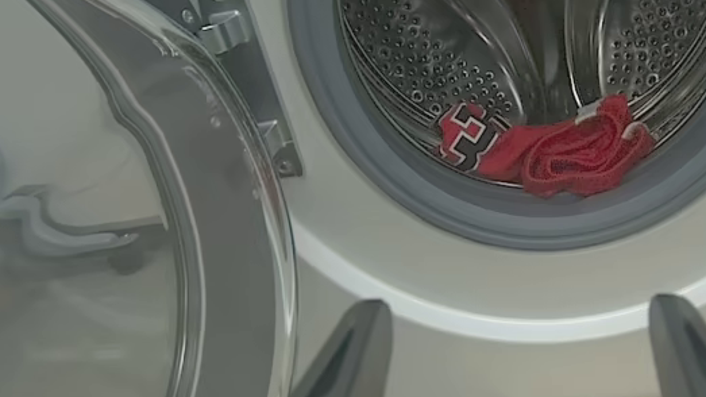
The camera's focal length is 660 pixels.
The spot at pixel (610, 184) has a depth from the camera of 19 in.
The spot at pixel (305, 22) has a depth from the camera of 17 in.
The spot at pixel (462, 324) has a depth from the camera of 20 in.
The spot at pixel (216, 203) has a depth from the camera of 13 in.
